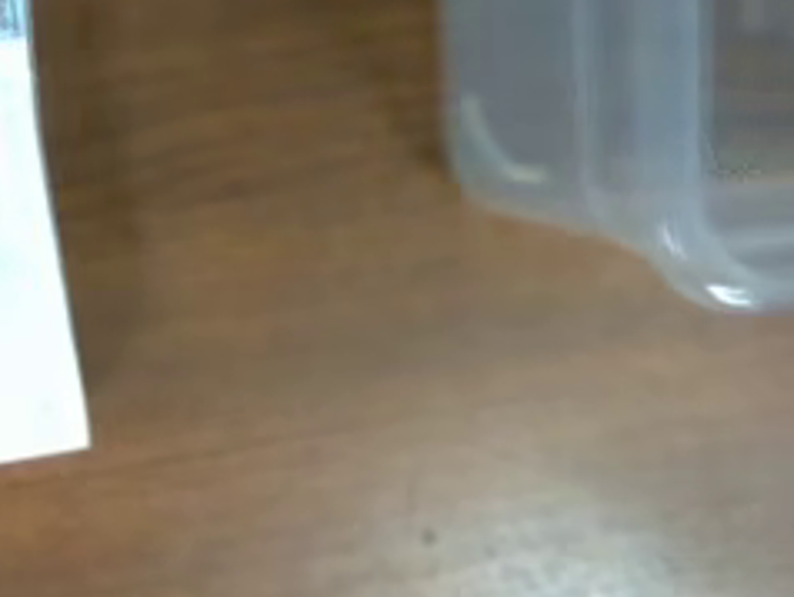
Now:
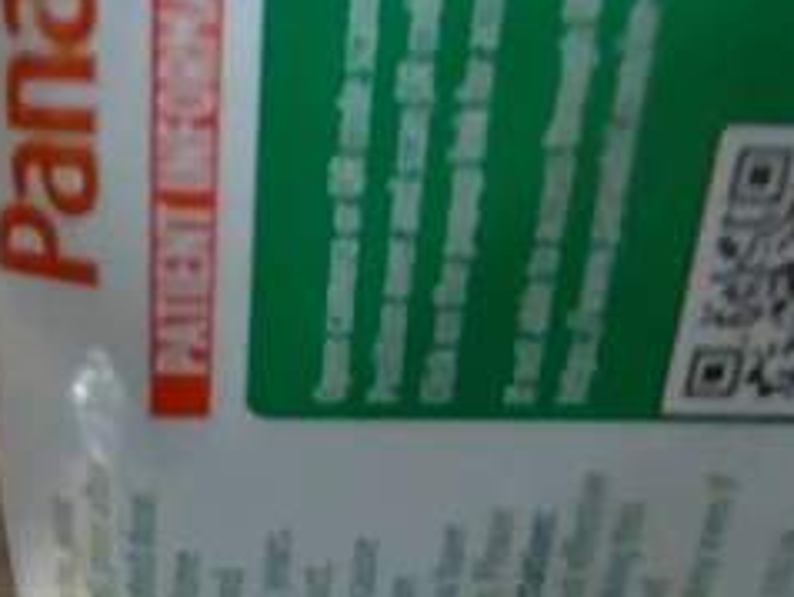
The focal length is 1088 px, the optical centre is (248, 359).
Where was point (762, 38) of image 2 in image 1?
out of view
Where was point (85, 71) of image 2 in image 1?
out of view
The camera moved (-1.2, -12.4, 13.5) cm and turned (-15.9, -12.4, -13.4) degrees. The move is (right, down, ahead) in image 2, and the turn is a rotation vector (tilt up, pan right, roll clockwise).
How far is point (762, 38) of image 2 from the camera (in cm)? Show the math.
In image 1: out of view, so can't triangulate
Depth ~ 4.4 cm
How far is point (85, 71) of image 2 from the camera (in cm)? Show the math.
In image 1: out of view, so can't triangulate
Depth ~ 4.4 cm
